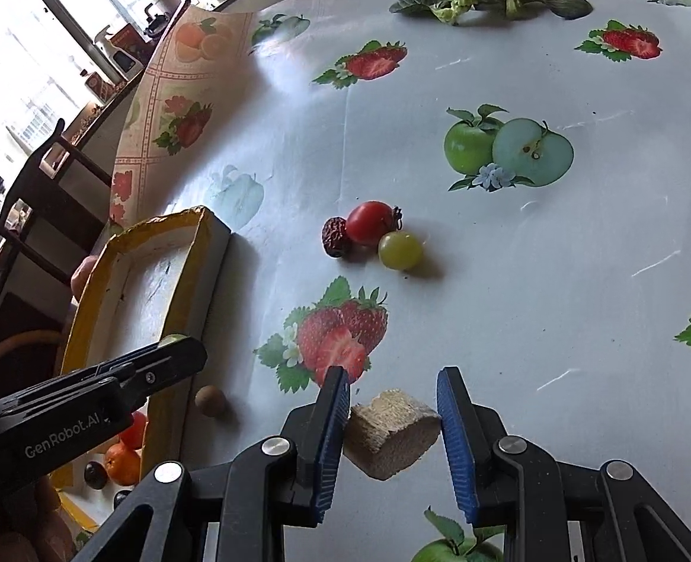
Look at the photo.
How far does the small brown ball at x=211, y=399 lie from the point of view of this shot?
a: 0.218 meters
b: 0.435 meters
a: 0.218 meters
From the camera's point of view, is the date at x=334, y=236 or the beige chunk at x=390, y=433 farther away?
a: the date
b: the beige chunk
a: the date
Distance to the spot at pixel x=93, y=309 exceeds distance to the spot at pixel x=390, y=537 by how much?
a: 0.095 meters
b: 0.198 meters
b: 0.198 meters
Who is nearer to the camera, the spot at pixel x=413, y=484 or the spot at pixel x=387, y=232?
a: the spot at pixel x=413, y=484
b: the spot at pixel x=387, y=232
a: the spot at pixel x=413, y=484
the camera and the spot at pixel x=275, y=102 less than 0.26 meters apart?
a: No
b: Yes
a: No
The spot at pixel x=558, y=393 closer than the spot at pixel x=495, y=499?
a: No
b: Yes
a: No
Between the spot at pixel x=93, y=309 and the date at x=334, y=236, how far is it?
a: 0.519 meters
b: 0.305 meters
b: 0.305 meters
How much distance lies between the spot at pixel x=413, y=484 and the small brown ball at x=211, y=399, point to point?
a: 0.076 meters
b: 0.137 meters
b: 0.137 meters
